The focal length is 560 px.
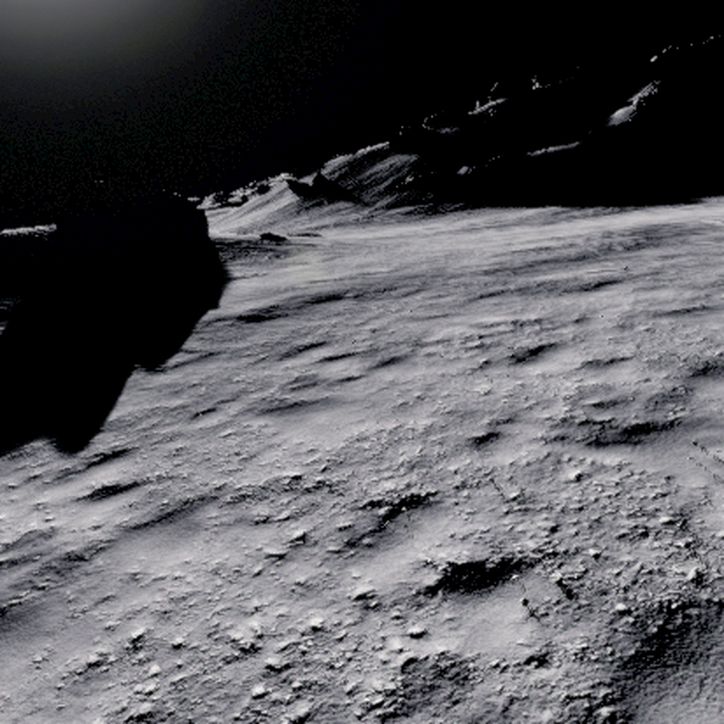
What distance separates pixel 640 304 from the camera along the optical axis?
9.11 metres

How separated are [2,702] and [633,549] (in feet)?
13.3

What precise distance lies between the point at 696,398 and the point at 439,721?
14.2 feet

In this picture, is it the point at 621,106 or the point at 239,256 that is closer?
the point at 239,256

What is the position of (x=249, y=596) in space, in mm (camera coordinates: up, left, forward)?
(-1642, 779, 3889)

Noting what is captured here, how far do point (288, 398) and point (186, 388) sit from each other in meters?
2.26

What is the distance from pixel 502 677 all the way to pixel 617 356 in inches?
200

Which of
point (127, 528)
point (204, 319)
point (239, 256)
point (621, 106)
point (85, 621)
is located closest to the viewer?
point (85, 621)

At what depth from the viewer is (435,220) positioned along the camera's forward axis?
1878 inches

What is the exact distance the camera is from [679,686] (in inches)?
104

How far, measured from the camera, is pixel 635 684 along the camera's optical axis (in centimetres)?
270

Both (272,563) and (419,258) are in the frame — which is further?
(419,258)

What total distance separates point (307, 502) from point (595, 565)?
8.05 ft

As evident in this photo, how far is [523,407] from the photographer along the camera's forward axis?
19.9ft

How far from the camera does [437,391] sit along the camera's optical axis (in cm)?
693

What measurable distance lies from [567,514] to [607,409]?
76.3 inches

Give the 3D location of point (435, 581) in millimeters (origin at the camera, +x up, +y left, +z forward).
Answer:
(-1463, -494, 3685)

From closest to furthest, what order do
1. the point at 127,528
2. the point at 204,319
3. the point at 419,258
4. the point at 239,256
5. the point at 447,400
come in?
1. the point at 127,528
2. the point at 447,400
3. the point at 204,319
4. the point at 419,258
5. the point at 239,256

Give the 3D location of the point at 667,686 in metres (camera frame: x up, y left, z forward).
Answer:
(-1.59, -1.49, 2.66)

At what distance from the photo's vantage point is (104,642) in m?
3.72

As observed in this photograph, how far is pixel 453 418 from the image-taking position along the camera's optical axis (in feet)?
20.1

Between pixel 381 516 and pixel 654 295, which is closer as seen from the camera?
pixel 381 516

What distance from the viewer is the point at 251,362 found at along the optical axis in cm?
984
